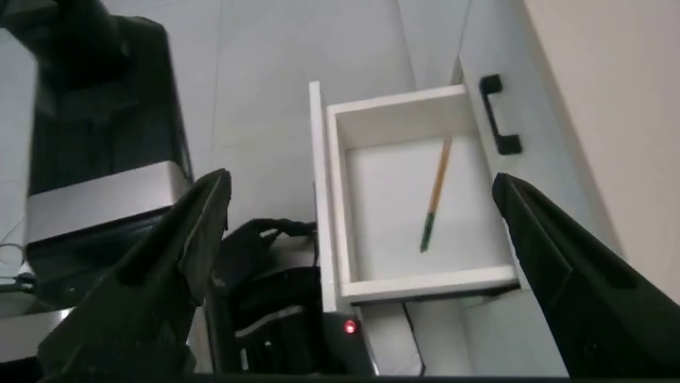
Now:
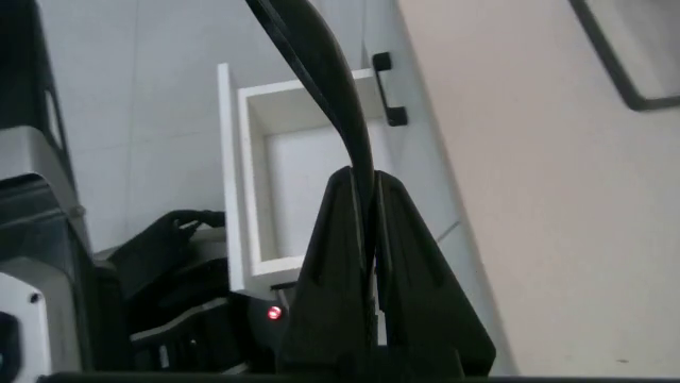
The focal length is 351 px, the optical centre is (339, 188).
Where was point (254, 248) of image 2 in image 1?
[344, 269]
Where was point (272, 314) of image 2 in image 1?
[349, 328]
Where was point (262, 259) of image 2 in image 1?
[351, 280]
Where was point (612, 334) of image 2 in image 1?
out of view
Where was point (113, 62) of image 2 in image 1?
[199, 73]
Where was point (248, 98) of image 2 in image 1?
[336, 114]
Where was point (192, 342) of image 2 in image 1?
[269, 347]
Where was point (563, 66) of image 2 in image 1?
out of view
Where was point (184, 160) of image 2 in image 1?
[260, 166]
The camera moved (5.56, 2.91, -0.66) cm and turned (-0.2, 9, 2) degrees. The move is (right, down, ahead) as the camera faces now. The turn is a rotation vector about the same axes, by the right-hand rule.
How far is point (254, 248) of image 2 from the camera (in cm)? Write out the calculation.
In image 1: (344, 269)
Lens distortion: small
Without the rotation = (344, 269) rotated by (0.2, -9, -2) degrees = (291, 269)
Shift in x = 291 − 254 = 37 px
Pixels from centre = 291 − 339 = -48 px
Depth = (focal length × move right − pixels from centre × move ahead) ÷ shift = (351 × 5.56 − (-48) × (-0.66)) ÷ 37 = (1951.56 − 31.68) ÷ 37 = 1919.88 ÷ 37 = 51.9 cm
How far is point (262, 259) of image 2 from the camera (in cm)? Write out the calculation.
In image 1: (351, 280)
Lens distortion: small
Without the rotation = (351, 280) rotated by (0.2, -9, -2) degrees = (299, 280)
Shift in x = 299 − 262 = 37 px
Pixels from centre = 299 − 339 = -40 px
Depth = (focal length × move right − pixels from centre × move ahead) ÷ shift = (351 × 5.56 − (-40) × (-0.66)) ÷ 37 = (1951.56 − 26.4) ÷ 37 = 1925.16 ÷ 37 = 52.0 cm
